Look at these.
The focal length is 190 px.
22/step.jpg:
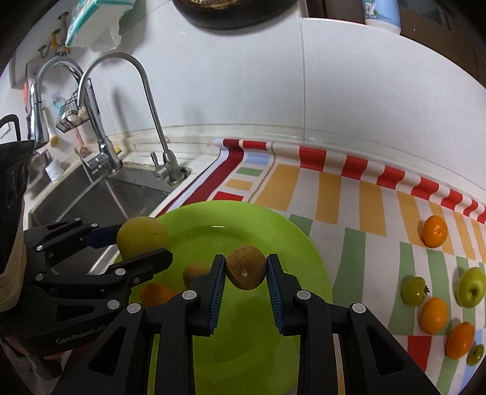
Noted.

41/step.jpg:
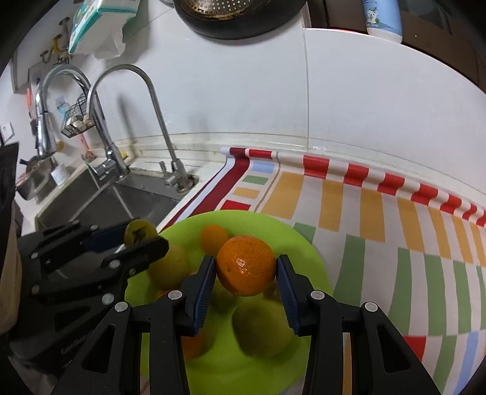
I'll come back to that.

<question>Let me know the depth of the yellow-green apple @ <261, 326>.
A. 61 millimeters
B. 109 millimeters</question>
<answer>B</answer>
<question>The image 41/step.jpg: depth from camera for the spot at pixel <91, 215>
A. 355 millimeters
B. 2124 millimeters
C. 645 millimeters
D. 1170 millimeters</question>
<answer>A</answer>
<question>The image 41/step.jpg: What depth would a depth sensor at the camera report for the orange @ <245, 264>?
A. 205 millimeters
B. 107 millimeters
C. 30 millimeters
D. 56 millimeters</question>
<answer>B</answer>
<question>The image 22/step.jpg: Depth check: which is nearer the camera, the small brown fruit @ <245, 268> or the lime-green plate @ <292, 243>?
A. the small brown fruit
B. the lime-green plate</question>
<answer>A</answer>
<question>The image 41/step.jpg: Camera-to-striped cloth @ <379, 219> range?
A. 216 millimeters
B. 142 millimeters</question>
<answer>A</answer>
